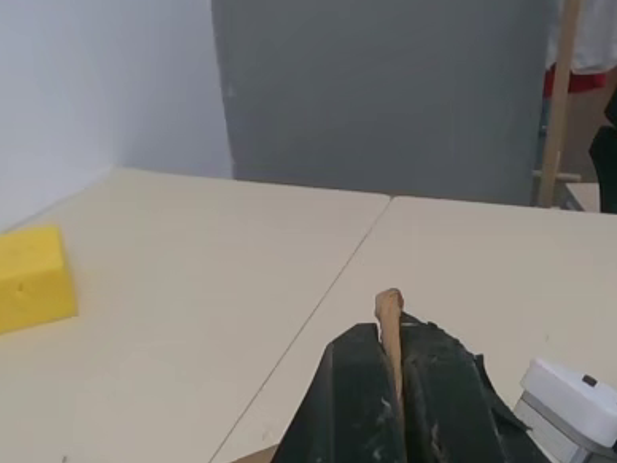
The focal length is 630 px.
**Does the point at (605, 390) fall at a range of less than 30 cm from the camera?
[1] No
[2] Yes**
2

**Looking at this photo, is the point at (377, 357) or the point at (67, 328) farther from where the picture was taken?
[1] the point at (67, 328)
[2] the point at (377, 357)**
1

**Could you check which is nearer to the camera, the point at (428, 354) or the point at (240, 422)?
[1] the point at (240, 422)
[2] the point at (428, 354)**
2

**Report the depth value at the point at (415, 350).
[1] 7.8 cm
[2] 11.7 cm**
1

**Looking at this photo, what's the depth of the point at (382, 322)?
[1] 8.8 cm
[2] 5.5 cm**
1

